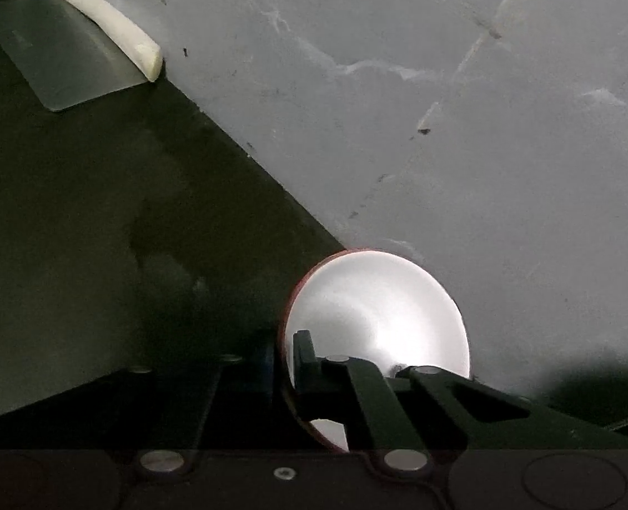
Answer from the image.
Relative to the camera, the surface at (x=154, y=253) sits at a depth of 19.4 cm.
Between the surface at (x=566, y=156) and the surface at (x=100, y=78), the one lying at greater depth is the surface at (x=100, y=78).
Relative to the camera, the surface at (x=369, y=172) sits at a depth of 21.1 cm.
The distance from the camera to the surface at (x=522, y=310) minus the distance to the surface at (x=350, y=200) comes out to -3.5 cm.
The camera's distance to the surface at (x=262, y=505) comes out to 4.9 cm.
